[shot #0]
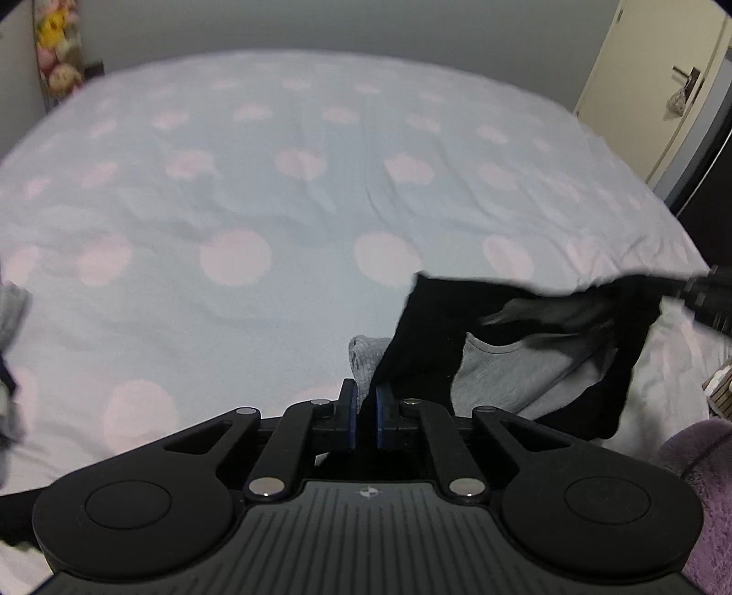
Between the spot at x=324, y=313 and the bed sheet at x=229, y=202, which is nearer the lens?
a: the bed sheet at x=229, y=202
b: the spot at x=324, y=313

b

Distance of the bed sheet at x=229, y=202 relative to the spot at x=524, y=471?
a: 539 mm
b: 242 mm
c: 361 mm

c

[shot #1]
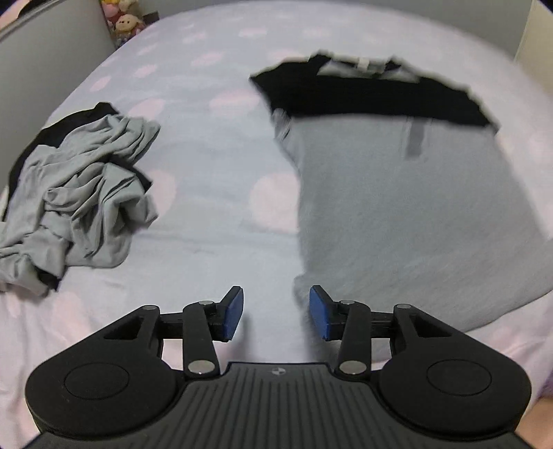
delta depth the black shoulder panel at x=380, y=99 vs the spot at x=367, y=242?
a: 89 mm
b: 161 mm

a

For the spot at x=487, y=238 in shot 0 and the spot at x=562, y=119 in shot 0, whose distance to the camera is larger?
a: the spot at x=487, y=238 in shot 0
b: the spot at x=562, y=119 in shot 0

b

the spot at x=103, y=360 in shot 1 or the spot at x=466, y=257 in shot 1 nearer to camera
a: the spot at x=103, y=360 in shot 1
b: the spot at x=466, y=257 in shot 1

a

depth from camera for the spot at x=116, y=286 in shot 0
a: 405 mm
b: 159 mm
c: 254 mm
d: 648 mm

c

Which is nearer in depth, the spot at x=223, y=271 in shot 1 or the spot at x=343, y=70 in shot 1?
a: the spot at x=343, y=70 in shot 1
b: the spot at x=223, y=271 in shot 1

b

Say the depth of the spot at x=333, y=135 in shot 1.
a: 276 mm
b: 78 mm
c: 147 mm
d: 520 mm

a

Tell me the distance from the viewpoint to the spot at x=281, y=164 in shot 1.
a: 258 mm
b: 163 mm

a

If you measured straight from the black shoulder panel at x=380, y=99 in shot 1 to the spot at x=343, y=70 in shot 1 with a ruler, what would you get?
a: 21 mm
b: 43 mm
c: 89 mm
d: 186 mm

c

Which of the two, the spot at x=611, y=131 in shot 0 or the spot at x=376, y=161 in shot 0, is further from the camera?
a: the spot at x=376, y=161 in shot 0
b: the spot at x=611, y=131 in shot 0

b

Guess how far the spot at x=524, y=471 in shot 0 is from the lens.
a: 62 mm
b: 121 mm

a

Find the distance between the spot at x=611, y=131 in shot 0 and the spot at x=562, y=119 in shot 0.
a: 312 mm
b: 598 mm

b

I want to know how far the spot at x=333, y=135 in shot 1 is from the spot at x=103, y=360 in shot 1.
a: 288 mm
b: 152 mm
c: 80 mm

a

